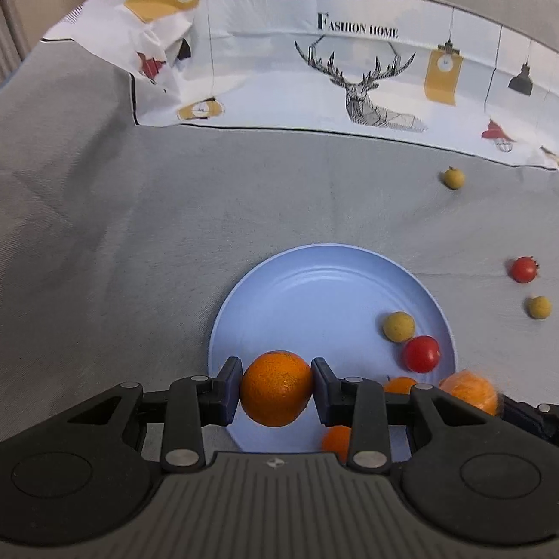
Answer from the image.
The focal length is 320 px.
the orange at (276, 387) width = 30 mm
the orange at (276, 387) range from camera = 127 mm
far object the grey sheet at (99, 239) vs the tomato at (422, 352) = The grey sheet
